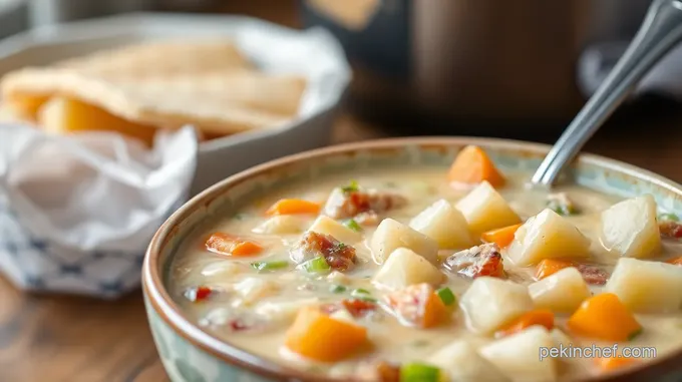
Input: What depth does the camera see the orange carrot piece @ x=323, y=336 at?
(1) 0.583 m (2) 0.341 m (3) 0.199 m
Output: (2) 0.341 m
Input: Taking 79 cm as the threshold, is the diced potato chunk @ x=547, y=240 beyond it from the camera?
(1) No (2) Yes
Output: (1) No
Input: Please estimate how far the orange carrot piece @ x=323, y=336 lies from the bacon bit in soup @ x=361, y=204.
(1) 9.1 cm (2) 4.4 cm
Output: (1) 9.1 cm
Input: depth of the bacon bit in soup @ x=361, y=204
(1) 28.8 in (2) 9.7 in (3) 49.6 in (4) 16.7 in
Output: (4) 16.7 in
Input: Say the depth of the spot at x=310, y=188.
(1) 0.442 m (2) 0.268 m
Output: (1) 0.442 m
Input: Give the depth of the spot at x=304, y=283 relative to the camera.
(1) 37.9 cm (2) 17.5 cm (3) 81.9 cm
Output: (1) 37.9 cm
